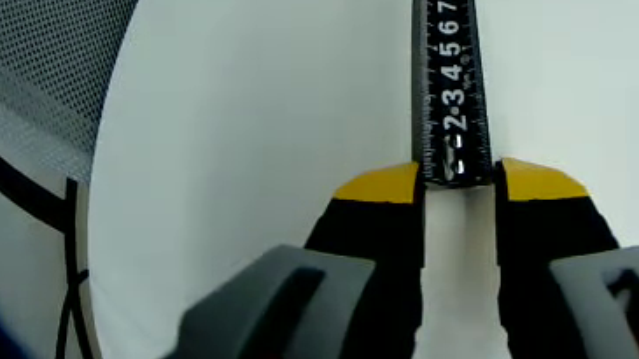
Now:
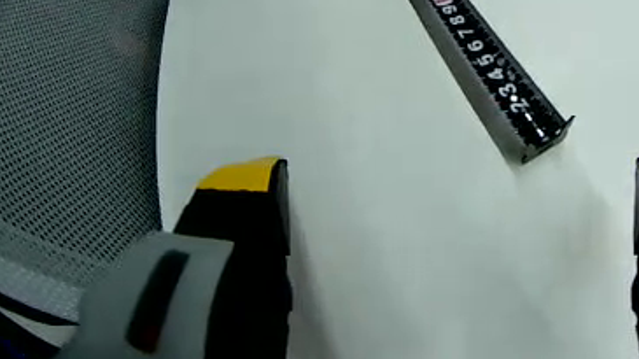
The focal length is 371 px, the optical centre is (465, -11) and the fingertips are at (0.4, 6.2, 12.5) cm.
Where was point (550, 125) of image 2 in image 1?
[473, 165]
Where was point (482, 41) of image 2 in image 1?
[458, 24]
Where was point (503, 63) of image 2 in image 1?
[466, 63]
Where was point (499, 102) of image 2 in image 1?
[433, 109]
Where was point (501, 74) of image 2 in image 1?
[457, 74]
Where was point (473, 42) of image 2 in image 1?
[448, 22]
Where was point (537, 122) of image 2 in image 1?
[463, 154]
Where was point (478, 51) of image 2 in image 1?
[448, 35]
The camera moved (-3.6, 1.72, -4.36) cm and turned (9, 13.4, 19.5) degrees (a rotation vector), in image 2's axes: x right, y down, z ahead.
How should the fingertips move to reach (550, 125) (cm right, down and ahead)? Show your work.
Match in image 1: (473, 165)
Lens distortion: noticeable, but triangulation still works here
With the camera's turn undone = (473, 165) rotated by (-9, -13.4, -19.5) degrees = (459, 243)
Parallax in y = 243 - 125 = 118 px
Pixels from centre = 243 - (-11) = 254 px
Depth = (focal length × move down - pixels from centre × move ahead) / parallax = (371 × 1.72 - 254 × (-4.36)) / 118 = (638.12 - (-1107.44)) / 118 = 1745.56 / 118 = 14.8 cm
Right of the camera ≈ 3.6 cm
Down from the camera ≈ 5.8 cm
From the fingertips = (right, down, depth) - fingertips = (3.6, 5.8, 14.8) - (0.4, 6.2, 12.5) = (3.2, -0.4, 2.3) cm
Between the fingers? no
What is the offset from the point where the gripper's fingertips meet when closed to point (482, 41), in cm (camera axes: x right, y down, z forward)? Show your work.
Match in image 1: (458, 24)
Lens distortion: small
With the camera's turn undone = (458, 24) rotated by (-9, -13.4, -19.5) degrees = (393, 101)
Parallax in x = 393 - 482 = -89 px
Pixels from centre = 393 - 465 = -72 px
Depth = (focal length × move right - pixels from centre × move ahead) / parallax = (371 × (-3.6) - (-72) × (-4.36)) / (-89) = (-1335.6 - 313.92) / (-89) = -1649.52 / (-89) = 18.5 cm
Right of the camera = (x - centre x) × depth / focal length = (482 - 465) × 18.5 / 371 = 0.8 cm
Down from the camera = (y - centre y) × depth / focal length = (41 - (-11)) × 18.5 / 371 = 2.6 cm
From the fingertips = (right, down, depth) - fingertips = (0.8, 2.6, 18.5) - (0.4, 6.2, 12.5) = (0.4, -3.6, 6.0) cm
Between the fingers? no
